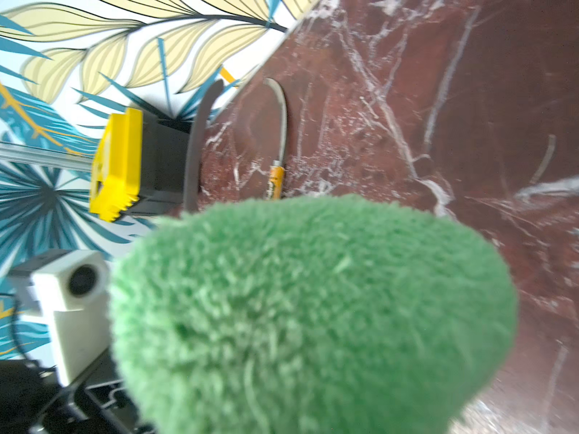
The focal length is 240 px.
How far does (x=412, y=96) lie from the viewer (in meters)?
0.243

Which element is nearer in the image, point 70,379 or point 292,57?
point 70,379

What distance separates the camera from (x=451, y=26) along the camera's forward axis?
219 mm

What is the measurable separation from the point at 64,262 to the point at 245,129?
36.1 cm

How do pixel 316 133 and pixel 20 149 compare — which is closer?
pixel 316 133

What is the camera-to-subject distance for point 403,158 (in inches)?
9.71

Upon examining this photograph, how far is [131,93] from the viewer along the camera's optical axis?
0.541 meters

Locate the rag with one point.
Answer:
[314,311]

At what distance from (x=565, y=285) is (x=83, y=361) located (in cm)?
34.6

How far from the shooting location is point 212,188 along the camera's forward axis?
0.564m

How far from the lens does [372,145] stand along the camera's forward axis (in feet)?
0.896

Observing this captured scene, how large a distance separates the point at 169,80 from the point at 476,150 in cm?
55.9

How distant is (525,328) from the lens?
172 mm

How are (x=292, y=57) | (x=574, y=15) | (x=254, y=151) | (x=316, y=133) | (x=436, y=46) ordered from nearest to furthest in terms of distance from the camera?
(x=574, y=15) < (x=436, y=46) < (x=316, y=133) < (x=292, y=57) < (x=254, y=151)

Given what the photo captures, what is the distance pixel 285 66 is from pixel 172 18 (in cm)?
19.7

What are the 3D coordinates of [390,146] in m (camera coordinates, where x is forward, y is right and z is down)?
(0.258, 0.110, -0.072)

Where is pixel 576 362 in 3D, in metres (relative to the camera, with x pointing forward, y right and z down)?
(0.154, 0.192, 0.091)

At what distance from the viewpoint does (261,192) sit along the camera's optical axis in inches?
16.85
